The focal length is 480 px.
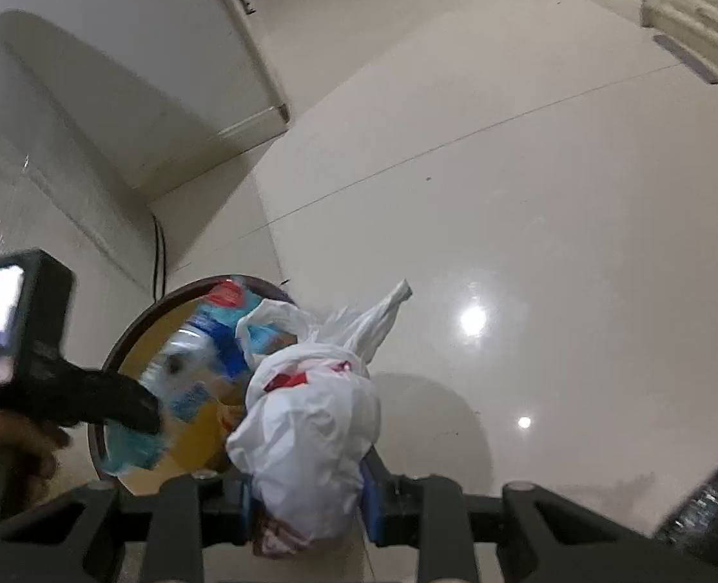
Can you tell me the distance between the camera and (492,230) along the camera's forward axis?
761mm

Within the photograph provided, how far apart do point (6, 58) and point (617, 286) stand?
108.9cm

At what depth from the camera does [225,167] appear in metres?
1.108

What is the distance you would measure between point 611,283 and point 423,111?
0.582 m

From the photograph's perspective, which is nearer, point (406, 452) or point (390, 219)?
point (406, 452)

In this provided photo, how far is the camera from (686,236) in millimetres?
645

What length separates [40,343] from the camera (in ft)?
0.701

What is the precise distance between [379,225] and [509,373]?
36.0 centimetres

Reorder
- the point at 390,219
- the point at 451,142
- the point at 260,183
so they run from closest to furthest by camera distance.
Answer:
the point at 390,219
the point at 451,142
the point at 260,183

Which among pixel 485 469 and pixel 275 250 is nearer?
pixel 485 469

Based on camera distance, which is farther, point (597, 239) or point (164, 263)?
point (164, 263)

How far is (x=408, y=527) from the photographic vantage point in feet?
0.294

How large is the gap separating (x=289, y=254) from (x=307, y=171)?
23.5 centimetres

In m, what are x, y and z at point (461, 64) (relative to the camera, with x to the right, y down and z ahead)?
(0.267, -0.578, 1.106)

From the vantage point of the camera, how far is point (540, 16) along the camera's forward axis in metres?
1.188

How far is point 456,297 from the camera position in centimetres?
70.7

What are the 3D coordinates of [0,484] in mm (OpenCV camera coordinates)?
(-191, 100, 188)

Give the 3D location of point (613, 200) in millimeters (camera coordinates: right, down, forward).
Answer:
(436, -163, 728)

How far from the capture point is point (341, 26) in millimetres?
1471

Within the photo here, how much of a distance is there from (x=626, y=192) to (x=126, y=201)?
3.153ft

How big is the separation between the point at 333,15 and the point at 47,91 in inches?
45.99

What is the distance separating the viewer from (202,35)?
895 millimetres

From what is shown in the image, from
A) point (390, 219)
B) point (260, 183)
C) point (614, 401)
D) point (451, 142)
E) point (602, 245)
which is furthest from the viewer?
point (260, 183)
